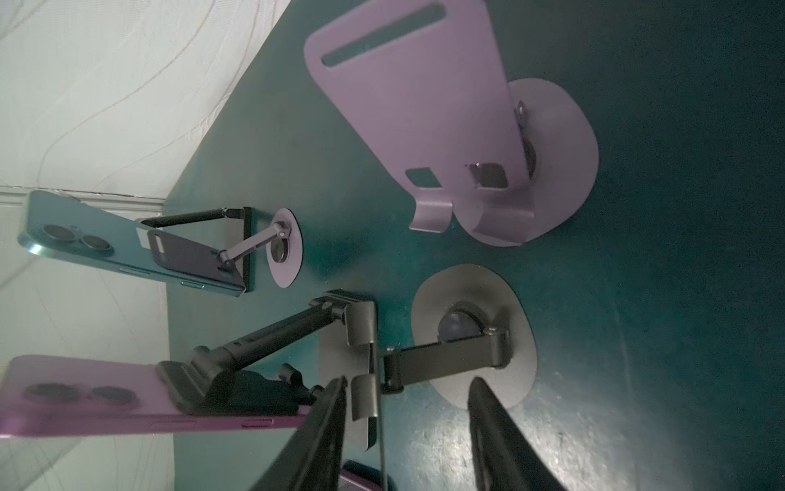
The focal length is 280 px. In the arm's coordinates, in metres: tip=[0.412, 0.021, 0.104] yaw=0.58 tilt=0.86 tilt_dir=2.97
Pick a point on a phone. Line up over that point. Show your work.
Phone: at (96, 244)
Going straight down, the gripper lands at: (487, 346)
Error right in the image ~ -0.225 m
Error up in the image ~ 0.055 m
Image right, in the arm's axes = (cos(yaw), sin(yaw)) = (cos(0.58), sin(0.58)) = (0.836, 0.548)
Image up, in the arm's axes = (-sin(yaw), cos(yaw)) = (-0.548, 0.836)
Move = error right * image right + error up * image up = -0.225 * (0.836, 0.548) + 0.055 * (-0.548, 0.836) = (-0.218, -0.077) m
Target = tip + move = (0.412, 0.021) + (-0.218, -0.077) = (0.194, -0.056) m
Length of the move = sqrt((-0.218)**2 + (-0.077)**2) = 0.231 m
Already lined up (within 0.02 m)? 0.231 >= 0.02, so no
